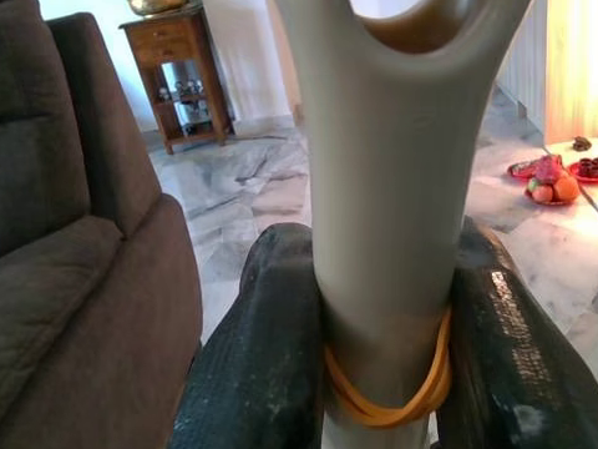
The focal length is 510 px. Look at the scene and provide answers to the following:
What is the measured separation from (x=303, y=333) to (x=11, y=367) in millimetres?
675

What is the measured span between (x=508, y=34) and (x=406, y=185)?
0.93 inches

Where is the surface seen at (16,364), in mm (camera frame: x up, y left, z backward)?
(-168, 336, -637)

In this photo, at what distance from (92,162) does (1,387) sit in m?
0.430

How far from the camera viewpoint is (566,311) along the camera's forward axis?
1.151 meters

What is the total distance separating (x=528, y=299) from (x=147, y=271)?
0.919m

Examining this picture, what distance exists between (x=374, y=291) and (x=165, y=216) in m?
1.013

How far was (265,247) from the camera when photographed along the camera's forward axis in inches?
3.46

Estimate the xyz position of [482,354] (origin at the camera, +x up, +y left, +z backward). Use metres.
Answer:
(-0.016, -0.022, -0.060)

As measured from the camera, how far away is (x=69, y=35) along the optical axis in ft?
3.007

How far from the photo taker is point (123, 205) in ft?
3.086

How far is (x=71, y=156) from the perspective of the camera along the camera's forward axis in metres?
0.877

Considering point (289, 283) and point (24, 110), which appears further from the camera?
point (24, 110)

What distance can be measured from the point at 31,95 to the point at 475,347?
937 mm

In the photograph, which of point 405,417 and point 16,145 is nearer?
point 405,417

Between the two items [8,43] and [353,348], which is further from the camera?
[8,43]

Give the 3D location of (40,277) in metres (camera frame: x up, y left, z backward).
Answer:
(-0.080, 0.391, -0.802)

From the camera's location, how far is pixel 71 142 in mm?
878

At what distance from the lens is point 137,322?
88.8 cm

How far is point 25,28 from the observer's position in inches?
33.46

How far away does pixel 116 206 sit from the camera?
3.053 feet
